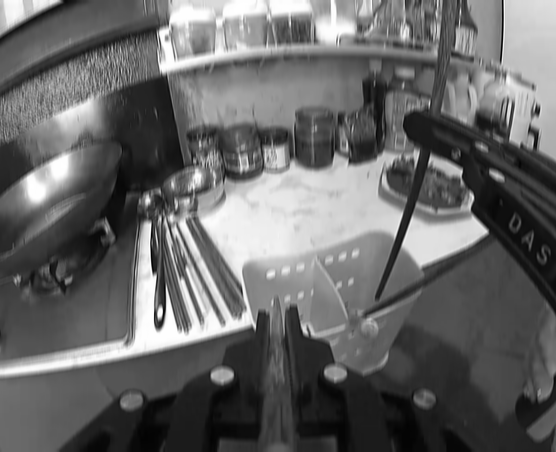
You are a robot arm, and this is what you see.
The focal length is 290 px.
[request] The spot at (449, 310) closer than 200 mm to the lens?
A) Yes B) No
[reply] B) No
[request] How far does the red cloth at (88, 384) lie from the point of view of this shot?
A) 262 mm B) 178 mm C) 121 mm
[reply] A) 262 mm
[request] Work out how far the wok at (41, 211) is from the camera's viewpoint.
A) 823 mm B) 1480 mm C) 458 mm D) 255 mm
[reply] C) 458 mm
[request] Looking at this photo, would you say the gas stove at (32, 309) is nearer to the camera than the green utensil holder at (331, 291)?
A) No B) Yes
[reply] A) No
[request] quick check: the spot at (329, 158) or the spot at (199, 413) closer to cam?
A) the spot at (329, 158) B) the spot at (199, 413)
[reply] B) the spot at (199, 413)
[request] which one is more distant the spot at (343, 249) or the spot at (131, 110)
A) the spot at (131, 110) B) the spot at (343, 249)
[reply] A) the spot at (131, 110)
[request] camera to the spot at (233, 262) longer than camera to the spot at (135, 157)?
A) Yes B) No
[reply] B) No
